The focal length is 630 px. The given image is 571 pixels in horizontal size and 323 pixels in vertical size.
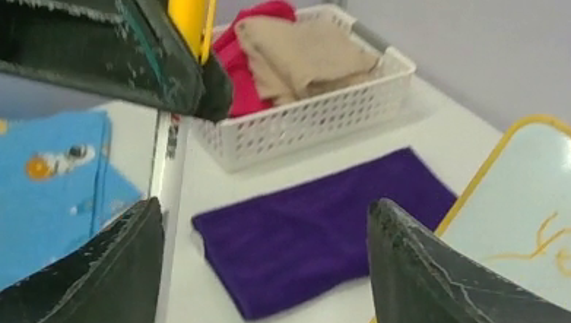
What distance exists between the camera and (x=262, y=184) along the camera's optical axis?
0.754 m

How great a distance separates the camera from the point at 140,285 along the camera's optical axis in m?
0.121

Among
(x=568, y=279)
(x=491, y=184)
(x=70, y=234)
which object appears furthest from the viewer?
(x=70, y=234)

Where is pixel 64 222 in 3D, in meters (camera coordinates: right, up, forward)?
(-0.234, -0.065, 0.667)

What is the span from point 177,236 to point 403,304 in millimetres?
587

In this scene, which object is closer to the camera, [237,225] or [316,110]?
[237,225]

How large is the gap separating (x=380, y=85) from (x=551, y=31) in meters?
0.217

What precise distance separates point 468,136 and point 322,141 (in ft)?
0.669

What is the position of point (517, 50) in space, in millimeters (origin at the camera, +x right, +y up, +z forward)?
(302, 145, 823)

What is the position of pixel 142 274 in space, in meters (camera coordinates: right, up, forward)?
(-0.028, -0.022, 0.123)

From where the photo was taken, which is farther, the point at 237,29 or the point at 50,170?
the point at 237,29

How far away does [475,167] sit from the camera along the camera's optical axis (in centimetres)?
80.9

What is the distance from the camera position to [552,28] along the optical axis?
77.0 centimetres

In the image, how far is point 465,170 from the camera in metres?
0.804

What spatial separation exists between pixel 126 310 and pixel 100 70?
0.102 meters

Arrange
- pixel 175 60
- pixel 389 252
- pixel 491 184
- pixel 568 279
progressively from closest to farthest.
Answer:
pixel 389 252 → pixel 175 60 → pixel 568 279 → pixel 491 184

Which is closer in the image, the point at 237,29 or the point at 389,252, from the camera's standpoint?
the point at 389,252

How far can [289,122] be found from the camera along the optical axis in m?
0.764

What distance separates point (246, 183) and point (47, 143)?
24.8 centimetres

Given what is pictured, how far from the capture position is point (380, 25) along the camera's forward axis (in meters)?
1.017

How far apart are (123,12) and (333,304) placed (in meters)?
0.487

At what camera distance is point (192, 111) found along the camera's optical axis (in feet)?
0.599

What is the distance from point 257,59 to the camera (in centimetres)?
79.8
